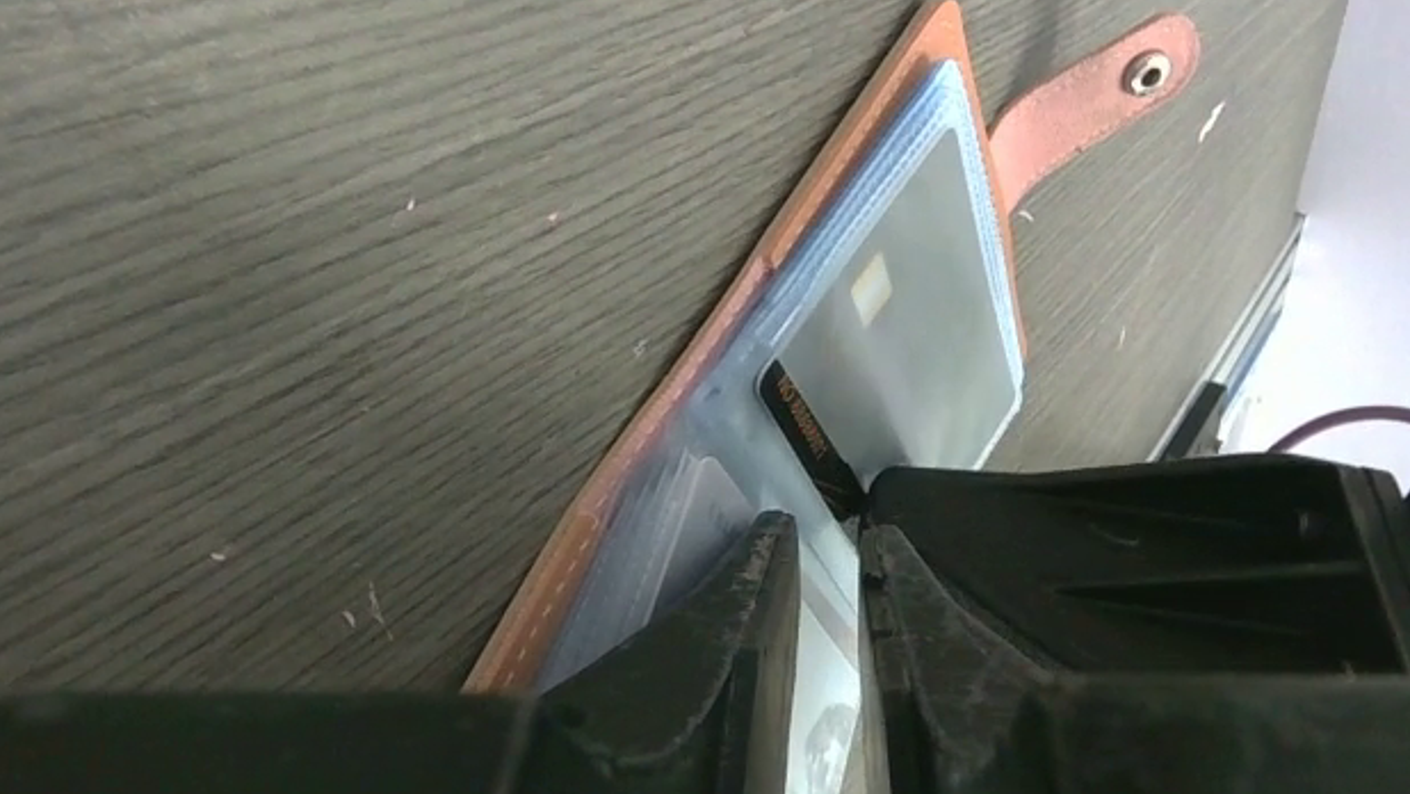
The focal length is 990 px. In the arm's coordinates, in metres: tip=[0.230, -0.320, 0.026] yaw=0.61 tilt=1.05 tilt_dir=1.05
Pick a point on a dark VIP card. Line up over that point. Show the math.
Dark VIP card: pixel (838, 487)
Going straight down, the gripper lands at: (736, 502)
Offset right in the picture ≈ 0.015 m
Offset up in the picture ≈ -0.002 m
Picture right, in the arm's axes = (cos(yaw), sin(yaw)) = (cos(0.61), sin(0.61)) = (0.820, 0.573)
Picture up, in the arm's axes = (-sin(yaw), cos(yaw)) = (-0.573, 0.820)
Move = offset right × picture right + offset up × picture up = 0.015 × (0.820, 0.573) + (-0.002) × (-0.573, 0.820) = (0.013, 0.007) m
Target = tip + move = (0.230, -0.320) + (0.013, 0.007) = (0.243, -0.313) m
Length of the move = √(0.013² + 0.007²) = 0.015 m
Lined up before moving (within 0.02 m)? 0.015 < 0.02, so yes
